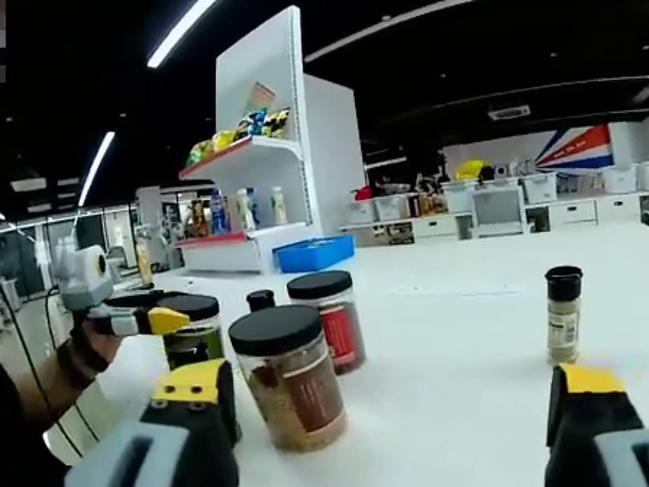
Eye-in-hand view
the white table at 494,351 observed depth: 322 millimetres
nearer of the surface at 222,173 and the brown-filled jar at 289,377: the brown-filled jar at 289,377
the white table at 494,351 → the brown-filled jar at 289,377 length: 256 millimetres
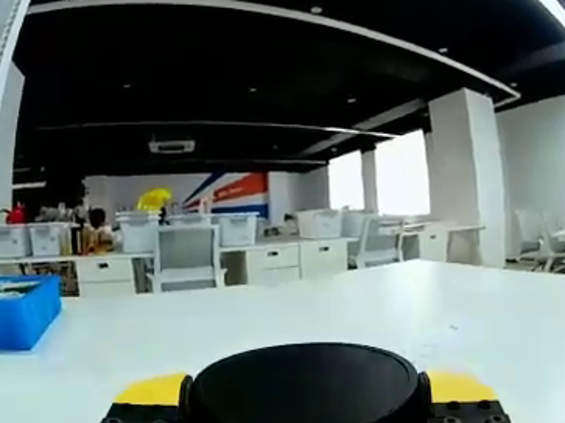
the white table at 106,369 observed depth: 347 millimetres
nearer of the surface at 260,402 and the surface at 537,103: the surface at 260,402
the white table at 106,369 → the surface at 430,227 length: 3010 millimetres
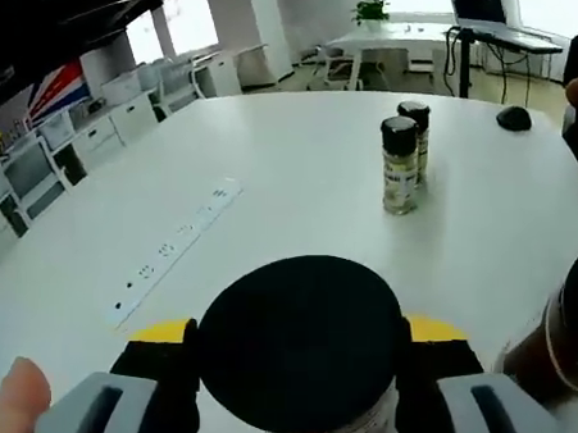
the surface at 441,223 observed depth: 277 millimetres
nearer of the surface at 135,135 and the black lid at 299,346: the black lid at 299,346
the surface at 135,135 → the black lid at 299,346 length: 2395 millimetres
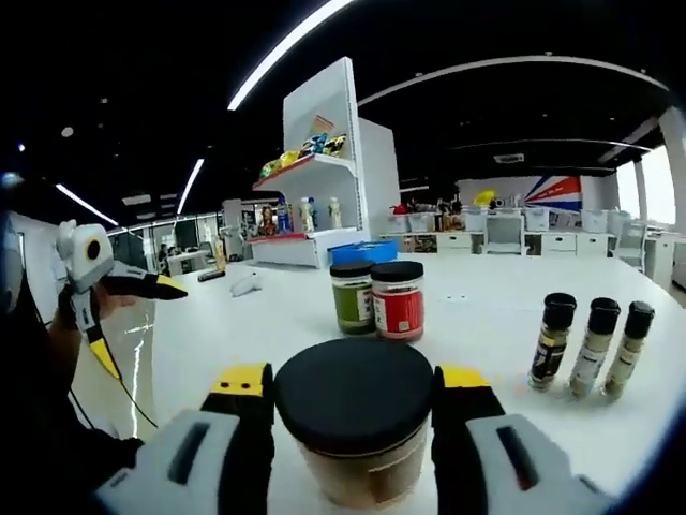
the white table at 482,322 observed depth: 356 millimetres
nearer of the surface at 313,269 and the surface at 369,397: the surface at 369,397
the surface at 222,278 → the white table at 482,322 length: 1163 millimetres
